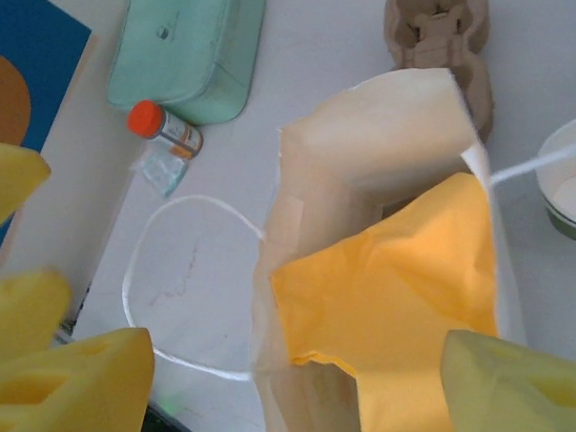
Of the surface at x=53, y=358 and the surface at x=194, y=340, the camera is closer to the surface at x=53, y=358.
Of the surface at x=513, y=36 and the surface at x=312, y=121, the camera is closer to the surface at x=312, y=121.
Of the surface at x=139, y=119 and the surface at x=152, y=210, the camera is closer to the surface at x=139, y=119.
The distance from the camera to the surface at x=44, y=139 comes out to 0.650 m.
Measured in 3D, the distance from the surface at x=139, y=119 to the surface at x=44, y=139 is 0.190 m.
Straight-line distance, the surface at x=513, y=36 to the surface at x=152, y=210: 0.565 m.
